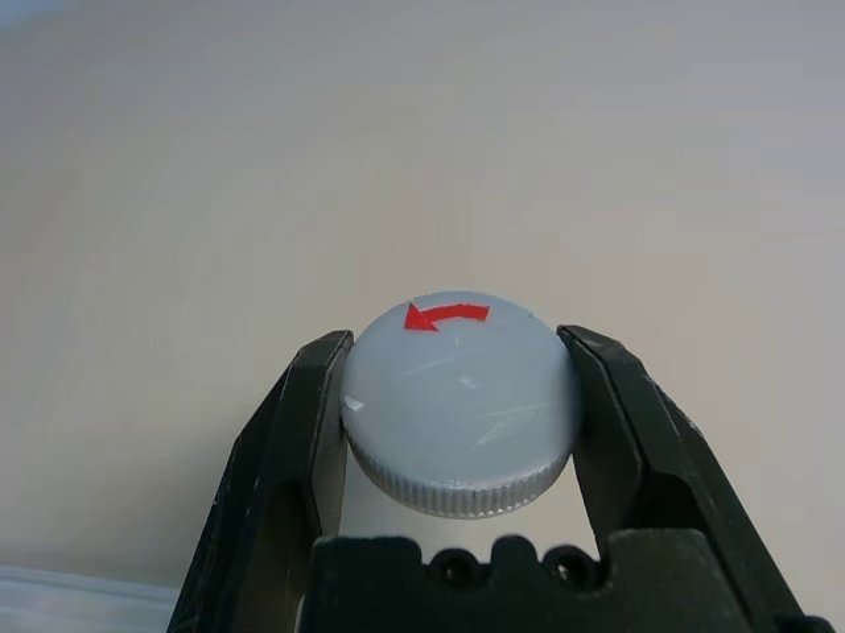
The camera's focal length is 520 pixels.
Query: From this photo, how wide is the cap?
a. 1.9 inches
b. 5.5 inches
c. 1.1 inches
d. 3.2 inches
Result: a.
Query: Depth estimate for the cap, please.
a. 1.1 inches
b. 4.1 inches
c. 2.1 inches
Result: b.
